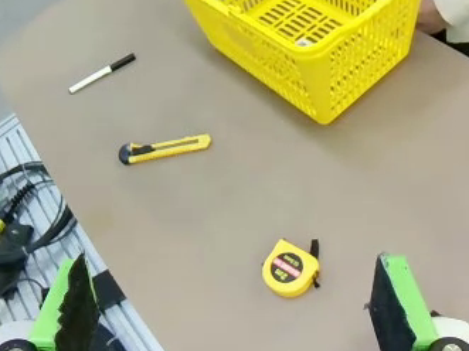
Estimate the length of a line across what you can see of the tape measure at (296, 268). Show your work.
True span: about 6.6 cm
Edge pixels: (262, 268), (319, 268)
Apparent span = 319 - 262 = 57 px
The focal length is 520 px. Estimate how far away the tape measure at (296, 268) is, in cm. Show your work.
Depth = focal length * true span / apparent span = 520 * 6.6 / 57 = 60.2 cm
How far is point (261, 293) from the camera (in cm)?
58.6
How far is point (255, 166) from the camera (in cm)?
70.7
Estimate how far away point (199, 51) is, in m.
0.89
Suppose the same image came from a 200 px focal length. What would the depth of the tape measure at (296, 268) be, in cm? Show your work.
Depth = focal length * true span / apparent span = 200 * 6.6 / 57 = 23.2 cm
